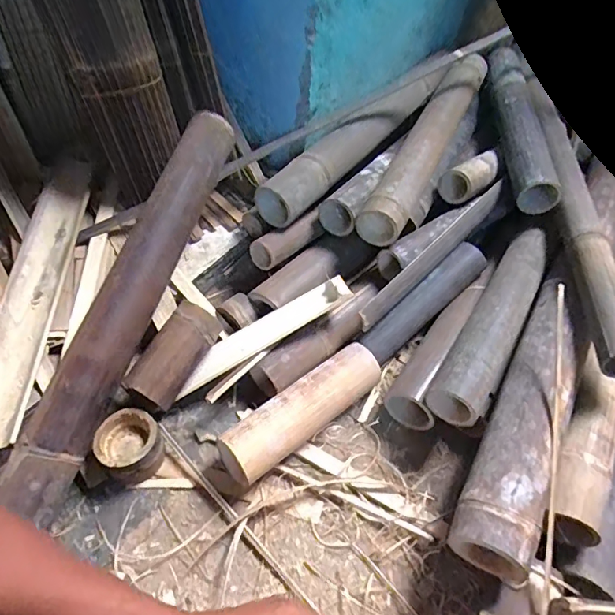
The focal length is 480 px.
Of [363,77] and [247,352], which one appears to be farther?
[363,77]

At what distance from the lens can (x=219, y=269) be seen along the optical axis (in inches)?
31.89

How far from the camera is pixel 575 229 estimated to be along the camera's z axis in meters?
0.674

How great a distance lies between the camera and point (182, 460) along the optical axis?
0.647 m

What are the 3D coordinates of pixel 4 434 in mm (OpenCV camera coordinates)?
(-351, 147, 557)

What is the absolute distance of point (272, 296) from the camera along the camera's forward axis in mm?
729

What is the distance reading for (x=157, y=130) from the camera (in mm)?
786

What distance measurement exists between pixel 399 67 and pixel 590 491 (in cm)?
81.1

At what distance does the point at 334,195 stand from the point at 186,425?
41.2 cm

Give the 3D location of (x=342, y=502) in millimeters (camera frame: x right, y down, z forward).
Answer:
(45, 253, 623)

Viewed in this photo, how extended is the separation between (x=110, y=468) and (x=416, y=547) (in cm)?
38.6

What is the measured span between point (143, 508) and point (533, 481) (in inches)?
18.17

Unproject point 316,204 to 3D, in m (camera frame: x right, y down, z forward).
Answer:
(0.014, -0.164, 0.768)

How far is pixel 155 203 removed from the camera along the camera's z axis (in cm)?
67.3

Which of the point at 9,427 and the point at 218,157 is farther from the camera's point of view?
the point at 218,157

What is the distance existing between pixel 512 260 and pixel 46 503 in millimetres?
687

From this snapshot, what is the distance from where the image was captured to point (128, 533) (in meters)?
0.586

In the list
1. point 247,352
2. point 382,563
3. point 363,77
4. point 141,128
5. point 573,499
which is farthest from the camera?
point 363,77

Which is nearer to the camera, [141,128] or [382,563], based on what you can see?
[382,563]

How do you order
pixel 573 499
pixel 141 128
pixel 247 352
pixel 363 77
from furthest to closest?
1. pixel 363 77
2. pixel 141 128
3. pixel 247 352
4. pixel 573 499

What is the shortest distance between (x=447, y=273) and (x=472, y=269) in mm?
41

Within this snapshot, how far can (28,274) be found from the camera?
672 millimetres

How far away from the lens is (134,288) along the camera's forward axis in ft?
2.033
